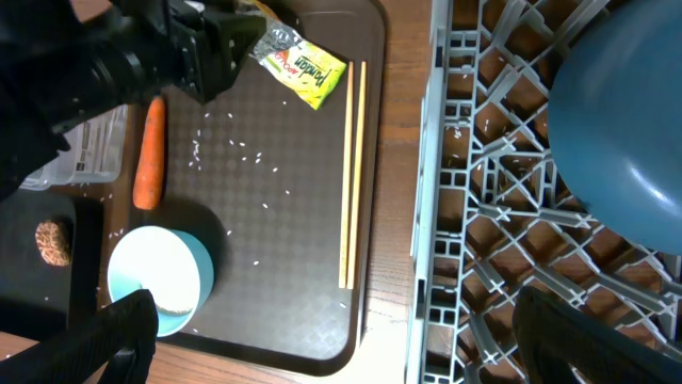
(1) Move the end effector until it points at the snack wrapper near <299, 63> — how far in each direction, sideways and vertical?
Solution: left by 4.3 centimetres; up by 4.1 centimetres
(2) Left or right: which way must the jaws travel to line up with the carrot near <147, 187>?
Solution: left
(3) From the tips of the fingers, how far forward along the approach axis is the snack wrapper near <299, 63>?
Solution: roughly 32.0 centimetres
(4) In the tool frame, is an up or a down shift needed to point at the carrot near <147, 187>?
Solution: down
